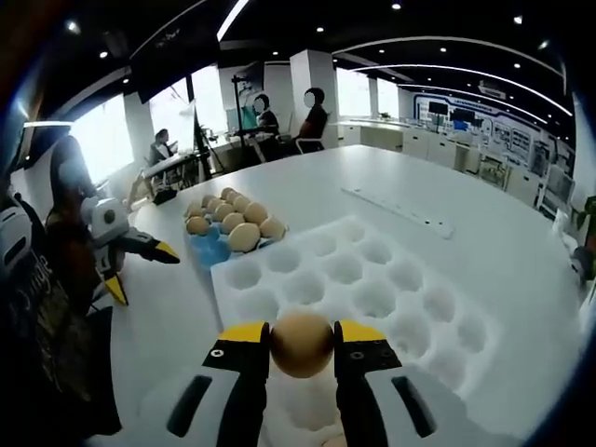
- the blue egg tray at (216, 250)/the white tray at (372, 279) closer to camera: the white tray
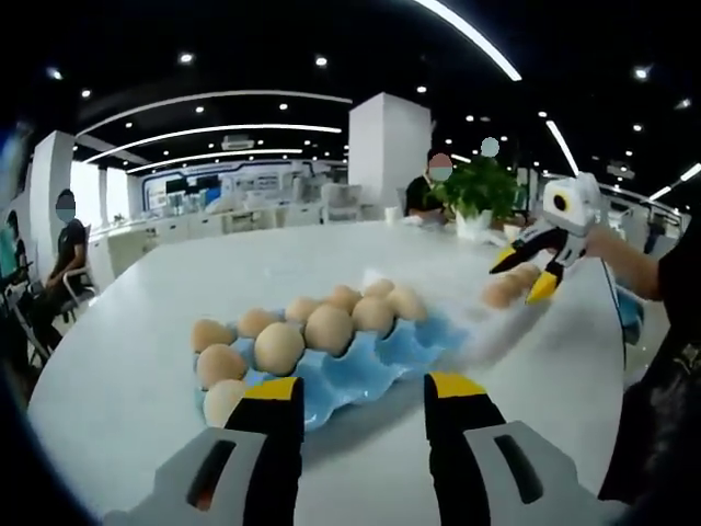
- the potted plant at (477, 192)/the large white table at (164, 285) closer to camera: the large white table
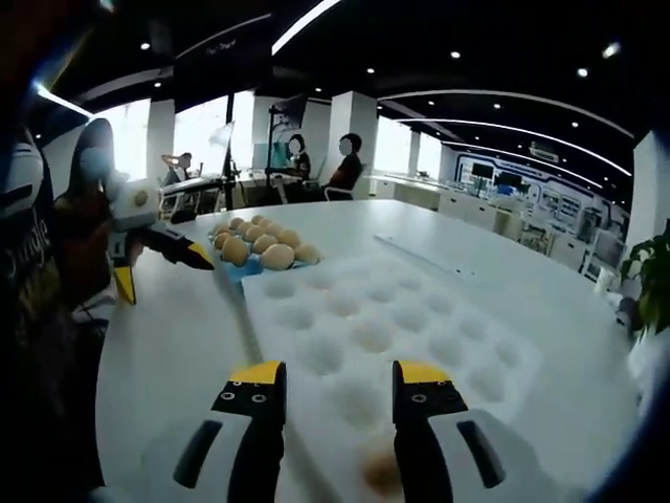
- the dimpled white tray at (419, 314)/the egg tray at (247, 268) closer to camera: the dimpled white tray
